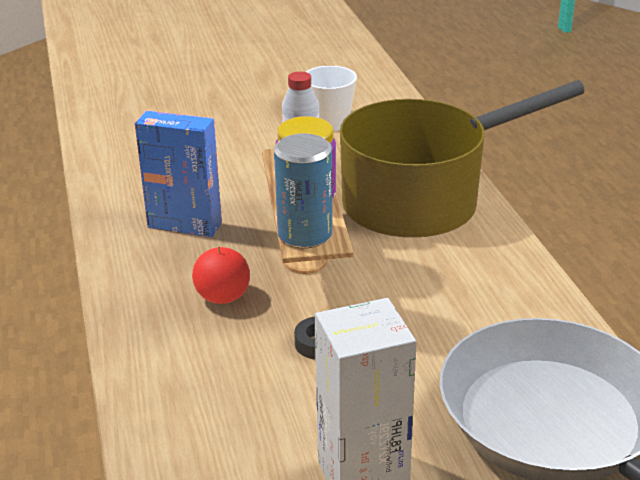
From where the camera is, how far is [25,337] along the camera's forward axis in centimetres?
268.8

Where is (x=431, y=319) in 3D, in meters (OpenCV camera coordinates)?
(0.137, 0.097, 1.289)

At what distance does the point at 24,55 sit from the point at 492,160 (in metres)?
1.966

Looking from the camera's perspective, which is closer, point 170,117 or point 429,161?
point 170,117

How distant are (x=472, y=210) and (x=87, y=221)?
0.544 meters

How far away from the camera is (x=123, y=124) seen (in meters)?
1.740

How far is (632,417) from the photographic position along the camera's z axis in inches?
44.60

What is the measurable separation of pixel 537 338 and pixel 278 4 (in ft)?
3.926

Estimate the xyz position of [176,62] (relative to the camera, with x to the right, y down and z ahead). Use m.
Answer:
(-0.266, -0.329, 1.949)

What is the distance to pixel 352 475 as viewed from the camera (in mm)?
1014

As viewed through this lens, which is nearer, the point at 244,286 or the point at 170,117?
the point at 244,286

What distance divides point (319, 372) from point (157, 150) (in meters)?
0.505

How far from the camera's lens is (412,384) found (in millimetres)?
975

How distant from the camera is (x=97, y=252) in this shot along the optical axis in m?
1.423

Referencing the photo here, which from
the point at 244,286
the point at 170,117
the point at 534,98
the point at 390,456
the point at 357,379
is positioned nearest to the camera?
the point at 357,379

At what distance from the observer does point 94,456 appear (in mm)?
2330

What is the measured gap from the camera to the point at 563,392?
45.98 inches
